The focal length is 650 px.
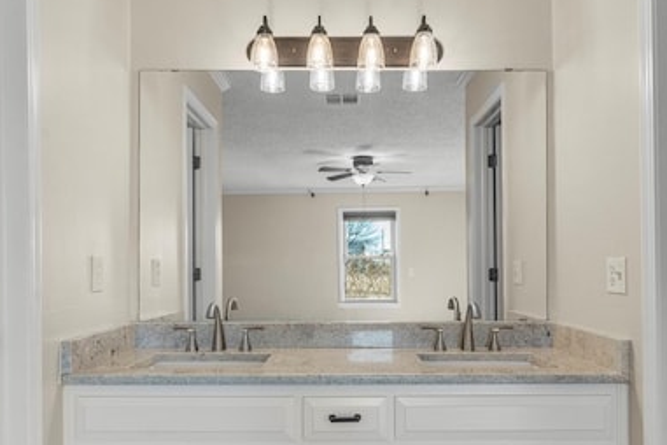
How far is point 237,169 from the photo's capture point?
270 cm

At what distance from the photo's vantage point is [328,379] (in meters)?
1.99

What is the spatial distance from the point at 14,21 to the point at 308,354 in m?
1.44

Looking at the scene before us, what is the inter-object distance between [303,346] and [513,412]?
0.95m

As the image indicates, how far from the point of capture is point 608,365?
6.56 feet

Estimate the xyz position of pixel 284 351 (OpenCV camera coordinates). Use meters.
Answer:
(-0.19, 0.51, 2.55)

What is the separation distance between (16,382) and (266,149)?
1339 millimetres

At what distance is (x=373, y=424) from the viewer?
1.99m

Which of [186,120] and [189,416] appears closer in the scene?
[189,416]

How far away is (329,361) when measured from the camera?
7.39 ft

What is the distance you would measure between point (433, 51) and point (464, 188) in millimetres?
551

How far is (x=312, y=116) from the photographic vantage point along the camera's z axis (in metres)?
2.72

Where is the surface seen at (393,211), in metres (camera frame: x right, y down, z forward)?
(0.24, -0.04, 2.67)

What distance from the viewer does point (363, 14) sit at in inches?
105

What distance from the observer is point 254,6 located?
2.66m

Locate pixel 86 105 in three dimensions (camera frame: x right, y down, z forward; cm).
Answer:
(-82, -38, 221)

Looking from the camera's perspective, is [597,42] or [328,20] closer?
[597,42]

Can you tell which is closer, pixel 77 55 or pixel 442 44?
pixel 77 55

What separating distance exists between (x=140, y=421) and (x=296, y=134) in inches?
51.1

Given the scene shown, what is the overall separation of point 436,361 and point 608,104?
1.08m

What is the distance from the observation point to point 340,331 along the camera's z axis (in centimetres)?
262
